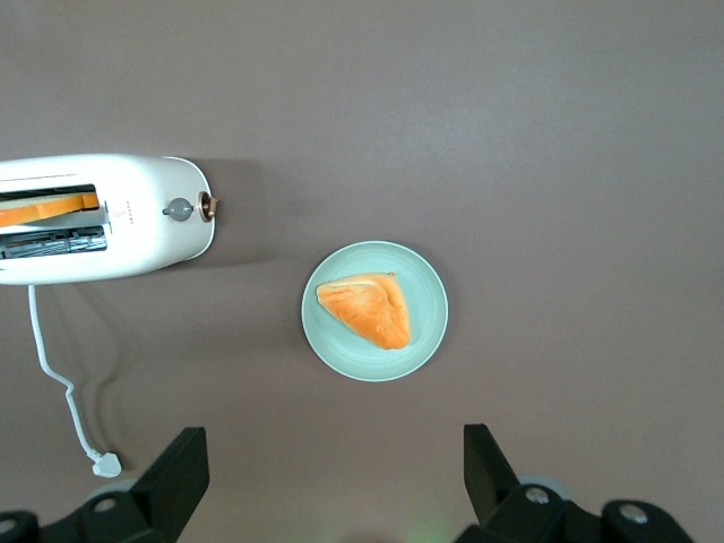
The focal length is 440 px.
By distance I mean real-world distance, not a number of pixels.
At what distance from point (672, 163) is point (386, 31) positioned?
0.415 meters

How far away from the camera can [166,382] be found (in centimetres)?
64.4

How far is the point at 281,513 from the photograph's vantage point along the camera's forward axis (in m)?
0.681

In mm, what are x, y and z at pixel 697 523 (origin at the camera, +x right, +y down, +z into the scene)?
(514, 390, 674)

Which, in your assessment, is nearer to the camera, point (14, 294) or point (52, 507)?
point (14, 294)

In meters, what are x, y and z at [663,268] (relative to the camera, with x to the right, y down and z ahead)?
(0.412, -0.005, 0.600)

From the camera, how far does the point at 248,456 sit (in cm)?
66.4

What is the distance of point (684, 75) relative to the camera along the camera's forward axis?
553mm

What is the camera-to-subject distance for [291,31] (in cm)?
55.1

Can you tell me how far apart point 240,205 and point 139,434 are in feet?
1.274

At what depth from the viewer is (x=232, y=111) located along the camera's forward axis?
570 mm

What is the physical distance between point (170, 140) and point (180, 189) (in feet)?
0.422

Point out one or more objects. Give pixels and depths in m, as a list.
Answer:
- toaster button (179,209): 0.452 m

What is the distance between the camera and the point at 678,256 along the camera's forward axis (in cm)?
59.7

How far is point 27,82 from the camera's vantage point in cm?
56.8

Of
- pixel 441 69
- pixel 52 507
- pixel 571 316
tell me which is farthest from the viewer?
pixel 52 507

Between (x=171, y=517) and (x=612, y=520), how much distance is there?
0.348ft

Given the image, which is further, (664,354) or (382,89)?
(664,354)
